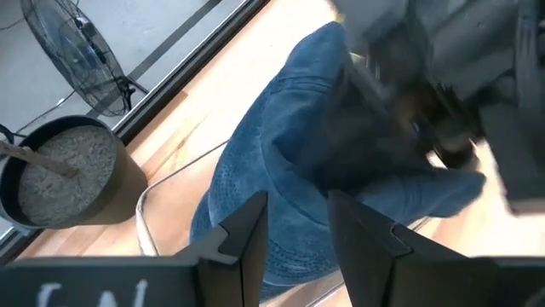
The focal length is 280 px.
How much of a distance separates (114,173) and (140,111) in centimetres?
14.4

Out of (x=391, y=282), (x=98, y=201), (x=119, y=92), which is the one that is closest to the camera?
(x=391, y=282)

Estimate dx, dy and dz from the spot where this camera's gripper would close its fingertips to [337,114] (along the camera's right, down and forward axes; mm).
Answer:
(26, -43, 50)

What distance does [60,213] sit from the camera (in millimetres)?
271

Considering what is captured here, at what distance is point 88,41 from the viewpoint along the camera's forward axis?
1.107 metres

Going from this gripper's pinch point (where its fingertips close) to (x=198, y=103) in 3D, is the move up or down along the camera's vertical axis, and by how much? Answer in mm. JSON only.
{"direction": "up", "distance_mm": 96}

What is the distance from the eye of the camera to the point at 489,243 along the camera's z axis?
295 mm

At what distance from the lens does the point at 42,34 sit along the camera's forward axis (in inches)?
46.18

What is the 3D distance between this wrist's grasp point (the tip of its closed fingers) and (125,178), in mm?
253

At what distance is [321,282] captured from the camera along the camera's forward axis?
11.63 inches

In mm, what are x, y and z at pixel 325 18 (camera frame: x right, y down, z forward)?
(83, -224, 446)

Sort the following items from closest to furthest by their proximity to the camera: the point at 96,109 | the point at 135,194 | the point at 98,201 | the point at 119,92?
1. the point at 98,201
2. the point at 135,194
3. the point at 119,92
4. the point at 96,109

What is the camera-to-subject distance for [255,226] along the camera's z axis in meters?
0.076

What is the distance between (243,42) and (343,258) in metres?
0.420

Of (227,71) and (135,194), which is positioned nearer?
(135,194)

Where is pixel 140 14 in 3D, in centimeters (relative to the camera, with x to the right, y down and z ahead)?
(-89.2, -94.2, 182.0)

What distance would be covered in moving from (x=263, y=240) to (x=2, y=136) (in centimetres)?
199.6

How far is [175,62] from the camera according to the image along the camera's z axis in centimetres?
161.6

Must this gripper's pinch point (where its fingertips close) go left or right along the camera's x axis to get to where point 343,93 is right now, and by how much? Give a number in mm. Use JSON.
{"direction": "right", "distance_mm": 29}

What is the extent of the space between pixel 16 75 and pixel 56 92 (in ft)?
1.128

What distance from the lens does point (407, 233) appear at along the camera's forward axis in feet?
0.225

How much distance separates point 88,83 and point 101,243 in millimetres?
1223

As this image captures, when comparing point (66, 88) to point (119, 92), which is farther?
point (66, 88)

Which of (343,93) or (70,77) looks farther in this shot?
(70,77)

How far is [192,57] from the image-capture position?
418 mm

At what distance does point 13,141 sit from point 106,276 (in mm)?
1967

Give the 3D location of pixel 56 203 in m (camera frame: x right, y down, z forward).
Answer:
(-0.221, 0.047, 0.276)
